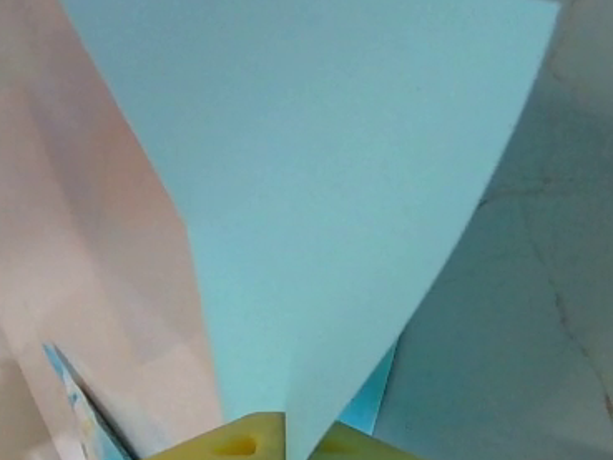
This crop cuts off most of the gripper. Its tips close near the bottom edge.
For the fingertips to be even with the paper near 319,95, the arm must advance 4 cm.
Aiming the tool tip at the paper near 319,95 without moving forward requires 1 cm to the right and 4 cm up.
